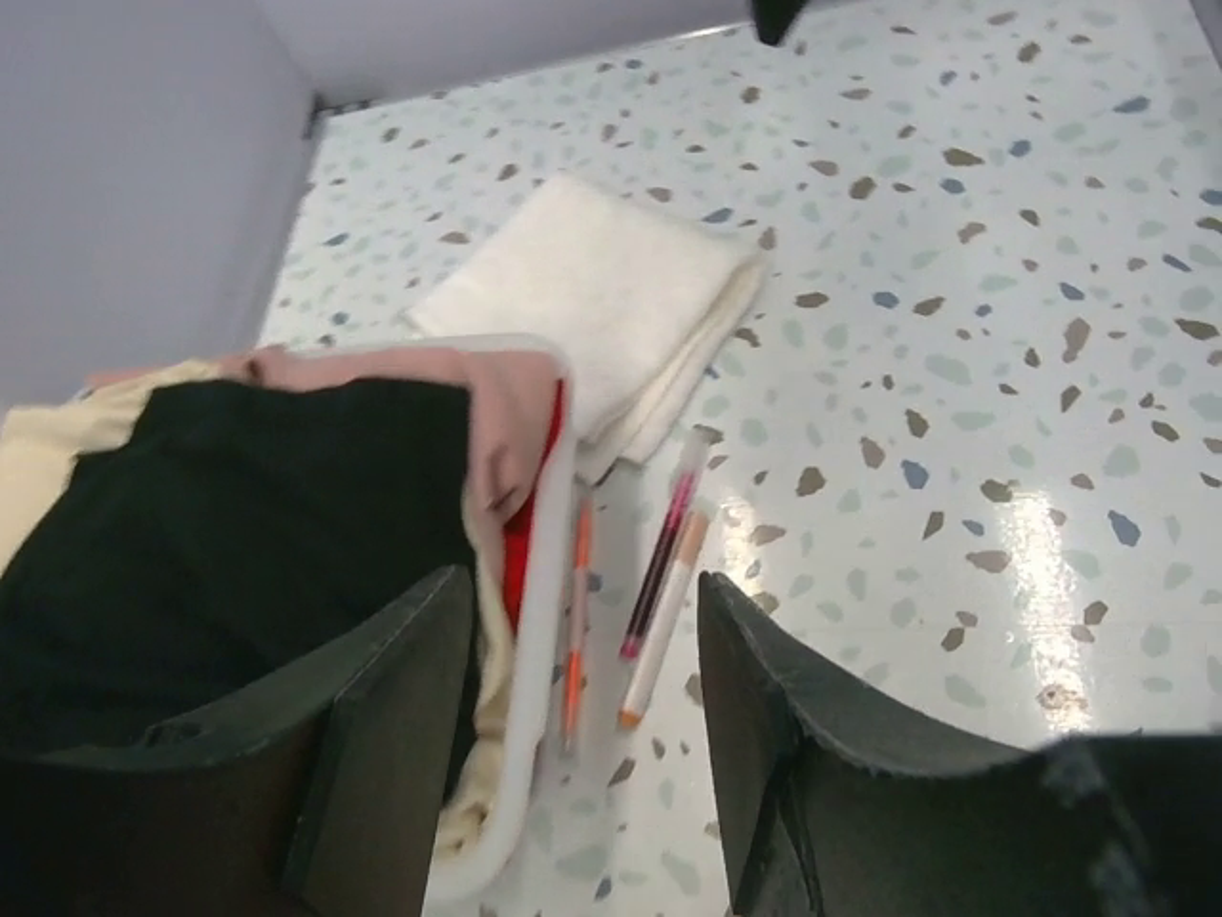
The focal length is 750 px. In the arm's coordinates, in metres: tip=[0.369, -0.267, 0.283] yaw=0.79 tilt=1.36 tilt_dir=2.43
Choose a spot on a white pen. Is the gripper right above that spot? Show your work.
White pen: at (667, 606)
Going straight down, the gripper lands at: (761, 761)
Gap right in the picture ≈ -0.044 m
Gap up in the picture ≈ 0.083 m
Picture right, in the arm's axes = (cos(yaw), sin(yaw)) = (cos(0.79), sin(0.79)) = (0.704, 0.710)
Picture up, in the arm's axes = (-sin(yaw), cos(yaw)) = (-0.710, 0.704)
Move = gap right × picture right + gap up × picture up = -0.044 × (0.704, 0.710) + 0.083 × (-0.710, 0.704) = (-0.090, 0.027) m
New position = tip + move = (0.369, -0.267) + (-0.090, 0.027) = (0.279, -0.240) m
Length of the move = √((-0.090)² + 0.027²) = 0.094 m
Lined up (within 0.02 m)? 0.094 ≥ 0.02, so no
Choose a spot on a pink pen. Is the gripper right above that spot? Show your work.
Pink pen: at (663, 553)
Going straight down, the gripper lands at: (761, 761)
Gap right in the picture ≈ -0.043 m
Gap up in the picture ≈ 0.112 m
Picture right, in the arm's axes = (cos(yaw), sin(yaw)) = (cos(0.79), sin(0.79)) = (0.704, 0.710)
Picture up, in the arm's axes = (-sin(yaw), cos(yaw)) = (-0.710, 0.704)
Move = gap right × picture right + gap up × picture up = -0.043 × (0.704, 0.710) + 0.112 × (-0.710, 0.704) = (-0.110, 0.048) m
New position = tip + move = (0.369, -0.267) + (-0.110, 0.048) = (0.259, -0.219) m
Length of the move = √((-0.110)² + 0.048²) = 0.120 m
Lined up (within 0.02 m)? 0.120 ≥ 0.02, so no
